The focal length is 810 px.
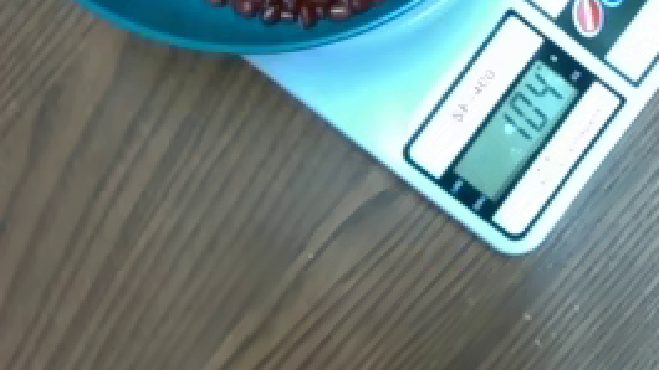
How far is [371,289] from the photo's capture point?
318 mm

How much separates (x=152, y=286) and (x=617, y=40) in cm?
20.3

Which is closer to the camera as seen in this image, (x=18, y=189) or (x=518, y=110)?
(x=518, y=110)

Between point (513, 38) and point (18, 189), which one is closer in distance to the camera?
point (513, 38)

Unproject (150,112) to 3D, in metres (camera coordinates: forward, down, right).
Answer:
(0.336, -0.029, -0.068)

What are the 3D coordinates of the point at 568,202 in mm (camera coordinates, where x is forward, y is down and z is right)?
(291, 7, 89)

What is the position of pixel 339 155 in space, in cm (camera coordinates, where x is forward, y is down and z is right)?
(32.1, -1.2, 0.5)

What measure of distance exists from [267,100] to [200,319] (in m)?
0.089

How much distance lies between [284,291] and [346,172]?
0.171 feet

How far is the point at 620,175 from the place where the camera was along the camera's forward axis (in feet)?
0.986

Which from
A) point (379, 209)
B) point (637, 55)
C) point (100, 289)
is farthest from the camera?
point (100, 289)

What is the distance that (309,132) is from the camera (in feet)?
1.061

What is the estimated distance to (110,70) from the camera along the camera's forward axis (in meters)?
0.339

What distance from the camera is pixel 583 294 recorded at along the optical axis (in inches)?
11.93

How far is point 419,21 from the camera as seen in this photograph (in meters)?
0.294

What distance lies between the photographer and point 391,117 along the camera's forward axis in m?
0.297

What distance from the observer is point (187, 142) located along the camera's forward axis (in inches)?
13.09

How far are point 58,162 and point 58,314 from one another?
0.059m

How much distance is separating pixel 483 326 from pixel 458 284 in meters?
0.019

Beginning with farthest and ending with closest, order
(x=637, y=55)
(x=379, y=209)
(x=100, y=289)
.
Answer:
(x=100, y=289)
(x=379, y=209)
(x=637, y=55)

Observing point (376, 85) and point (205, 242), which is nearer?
point (376, 85)

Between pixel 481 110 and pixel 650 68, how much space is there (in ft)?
0.216

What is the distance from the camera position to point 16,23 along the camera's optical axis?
0.346 m
